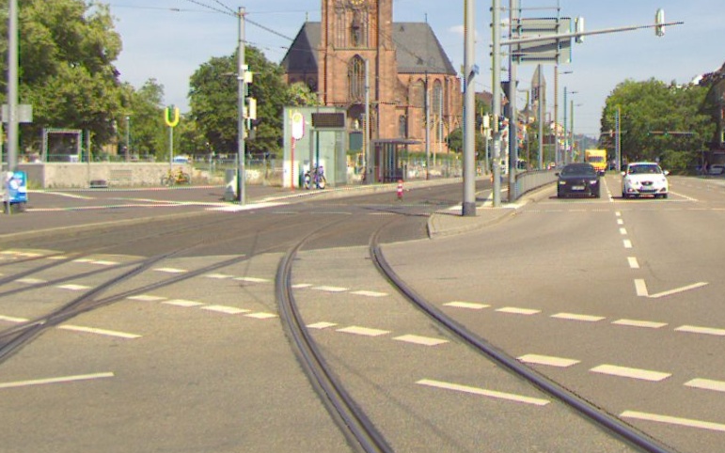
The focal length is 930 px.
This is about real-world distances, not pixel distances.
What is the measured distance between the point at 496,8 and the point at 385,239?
1574 centimetres

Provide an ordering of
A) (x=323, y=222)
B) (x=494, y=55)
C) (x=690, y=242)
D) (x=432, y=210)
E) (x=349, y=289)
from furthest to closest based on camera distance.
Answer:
(x=494, y=55), (x=432, y=210), (x=323, y=222), (x=690, y=242), (x=349, y=289)

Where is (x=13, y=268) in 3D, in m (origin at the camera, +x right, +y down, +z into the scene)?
(-4.64, 0.51, 12.94)

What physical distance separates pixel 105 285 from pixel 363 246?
550cm

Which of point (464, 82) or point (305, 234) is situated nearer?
point (305, 234)

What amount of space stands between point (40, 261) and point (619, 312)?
8.45 meters

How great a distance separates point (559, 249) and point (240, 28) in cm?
2440

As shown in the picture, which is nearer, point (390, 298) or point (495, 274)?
point (390, 298)

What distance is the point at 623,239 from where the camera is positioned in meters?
15.9

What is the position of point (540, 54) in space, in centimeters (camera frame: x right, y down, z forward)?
(602, -559, 3059)

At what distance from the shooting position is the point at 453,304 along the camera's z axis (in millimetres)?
9532

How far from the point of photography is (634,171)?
3545 centimetres

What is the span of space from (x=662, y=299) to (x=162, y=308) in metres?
5.04

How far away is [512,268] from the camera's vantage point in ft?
40.2

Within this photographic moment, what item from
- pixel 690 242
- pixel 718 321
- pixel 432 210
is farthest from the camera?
pixel 432 210

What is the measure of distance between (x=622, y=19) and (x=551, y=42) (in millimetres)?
2440

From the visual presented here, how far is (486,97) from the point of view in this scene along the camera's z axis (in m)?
30.7

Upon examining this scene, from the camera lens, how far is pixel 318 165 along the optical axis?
4899 cm

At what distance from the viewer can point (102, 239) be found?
56.9 ft

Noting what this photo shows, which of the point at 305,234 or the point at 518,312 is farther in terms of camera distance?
the point at 305,234

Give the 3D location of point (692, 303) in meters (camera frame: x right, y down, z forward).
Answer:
(3.29, 0.74, 9.07)

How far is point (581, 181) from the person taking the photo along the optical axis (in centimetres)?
3866

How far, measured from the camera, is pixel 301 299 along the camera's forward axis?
32.9 ft
